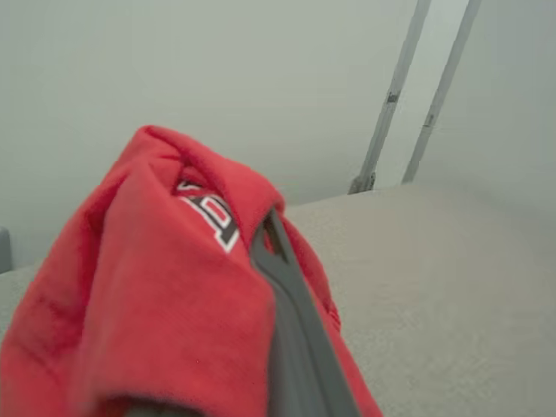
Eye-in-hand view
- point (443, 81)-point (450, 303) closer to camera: point (450, 303)
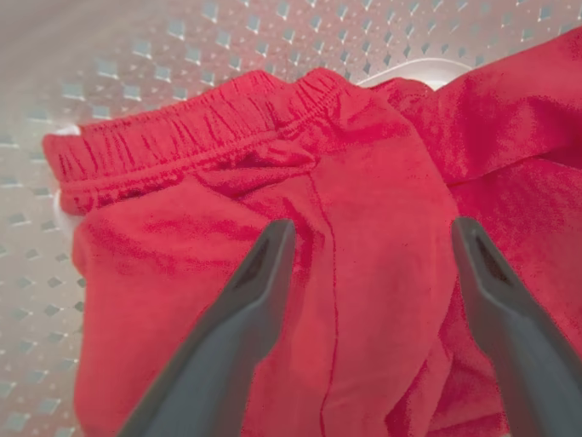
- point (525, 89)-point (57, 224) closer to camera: point (525, 89)
